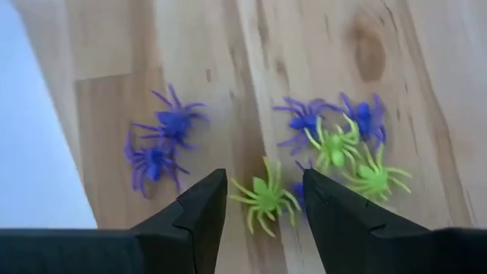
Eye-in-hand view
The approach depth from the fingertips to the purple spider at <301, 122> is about 0.9 inches.
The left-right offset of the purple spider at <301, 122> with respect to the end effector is 0.7 inches right.
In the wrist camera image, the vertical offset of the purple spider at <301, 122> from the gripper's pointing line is 0.8 inches up.
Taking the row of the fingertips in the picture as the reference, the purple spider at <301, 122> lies above it.
